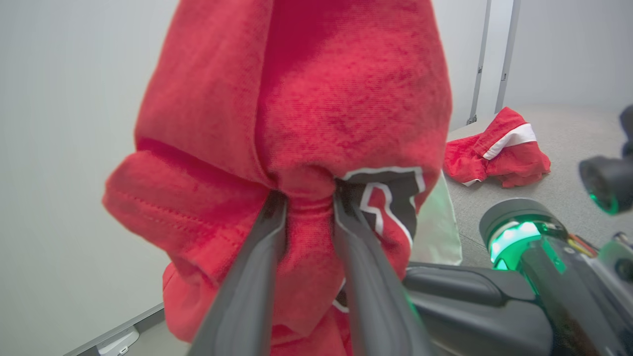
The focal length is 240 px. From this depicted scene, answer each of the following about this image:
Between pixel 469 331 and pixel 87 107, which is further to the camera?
pixel 87 107

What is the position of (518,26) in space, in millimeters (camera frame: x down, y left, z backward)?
(-684, -960, -1097)

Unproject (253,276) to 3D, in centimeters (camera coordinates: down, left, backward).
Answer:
(2.7, 1.6, -6.1)

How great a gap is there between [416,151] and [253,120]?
0.056 metres

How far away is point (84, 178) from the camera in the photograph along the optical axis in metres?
0.483

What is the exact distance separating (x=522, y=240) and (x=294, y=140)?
0.132 m

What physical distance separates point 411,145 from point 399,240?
36mm

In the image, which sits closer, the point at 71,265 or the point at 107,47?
the point at 107,47

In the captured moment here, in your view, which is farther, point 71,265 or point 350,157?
point 71,265

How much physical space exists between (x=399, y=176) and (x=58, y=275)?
76.2 centimetres

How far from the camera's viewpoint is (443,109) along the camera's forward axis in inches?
3.41

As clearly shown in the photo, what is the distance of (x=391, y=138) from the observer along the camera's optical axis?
7.9 cm

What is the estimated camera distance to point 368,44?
75mm

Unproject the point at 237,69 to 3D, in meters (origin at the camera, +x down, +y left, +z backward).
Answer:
(-0.031, 0.024, -0.073)

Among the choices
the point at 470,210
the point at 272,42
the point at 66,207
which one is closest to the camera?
the point at 272,42

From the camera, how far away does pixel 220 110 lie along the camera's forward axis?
0.076m

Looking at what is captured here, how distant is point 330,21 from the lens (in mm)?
75

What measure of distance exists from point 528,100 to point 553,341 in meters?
1.516

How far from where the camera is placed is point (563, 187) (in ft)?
1.417

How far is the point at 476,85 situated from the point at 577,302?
159.5 cm

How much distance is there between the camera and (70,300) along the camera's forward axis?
52.6 centimetres

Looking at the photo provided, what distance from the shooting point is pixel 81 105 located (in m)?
0.449

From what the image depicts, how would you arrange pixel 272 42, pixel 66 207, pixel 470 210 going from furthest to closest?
pixel 66 207 → pixel 470 210 → pixel 272 42
